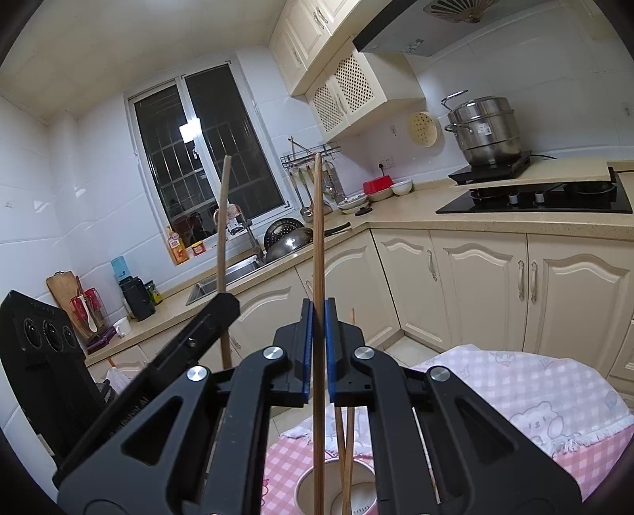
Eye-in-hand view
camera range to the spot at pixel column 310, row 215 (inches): 66.5
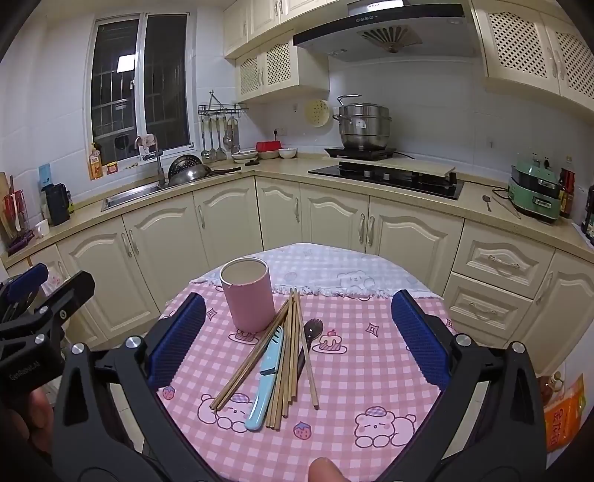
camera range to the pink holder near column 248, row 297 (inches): 13.1
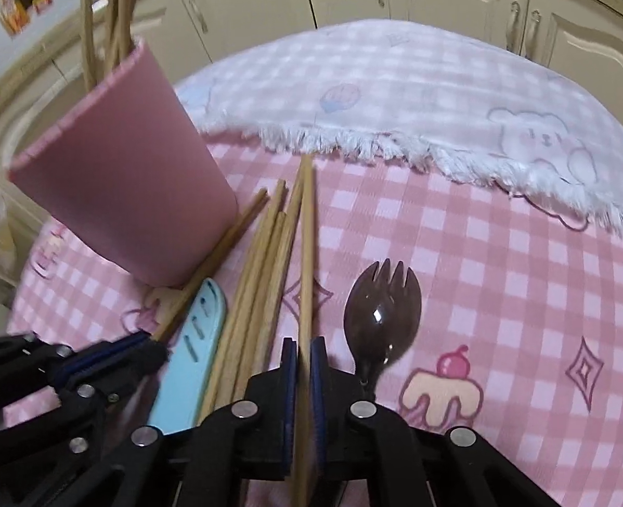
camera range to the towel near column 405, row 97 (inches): 7.8
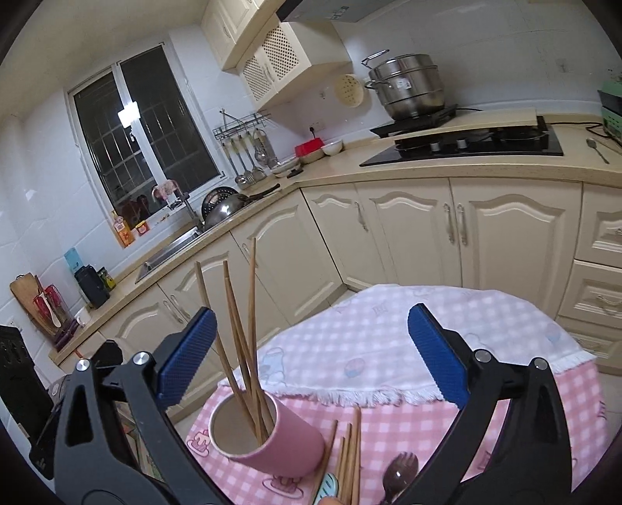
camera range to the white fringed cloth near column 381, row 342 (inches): 12.1
